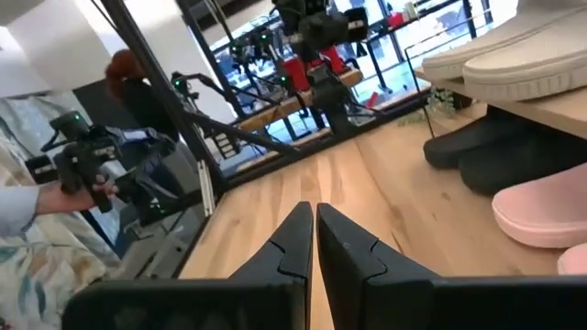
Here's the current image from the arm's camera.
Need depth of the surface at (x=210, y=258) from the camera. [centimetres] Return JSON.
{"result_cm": 53.0}
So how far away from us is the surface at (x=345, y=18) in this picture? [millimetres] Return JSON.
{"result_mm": 540}
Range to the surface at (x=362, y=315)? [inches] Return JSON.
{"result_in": 2.4}
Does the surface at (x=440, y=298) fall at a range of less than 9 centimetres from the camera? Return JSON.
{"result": true}
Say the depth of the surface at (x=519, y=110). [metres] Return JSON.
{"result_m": 0.228}
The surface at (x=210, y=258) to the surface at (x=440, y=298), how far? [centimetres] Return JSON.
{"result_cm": 54.1}
